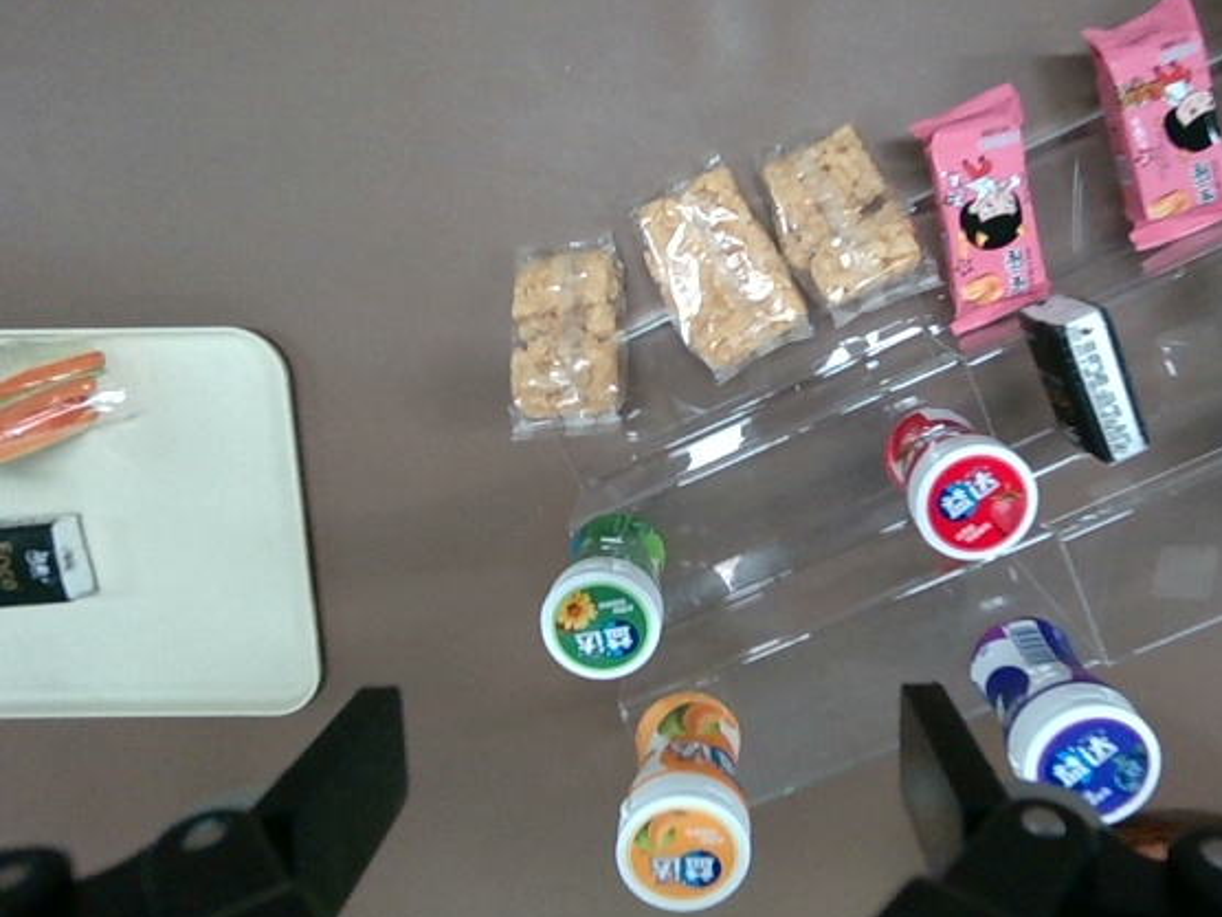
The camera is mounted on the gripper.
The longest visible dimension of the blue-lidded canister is 9.6 cm.
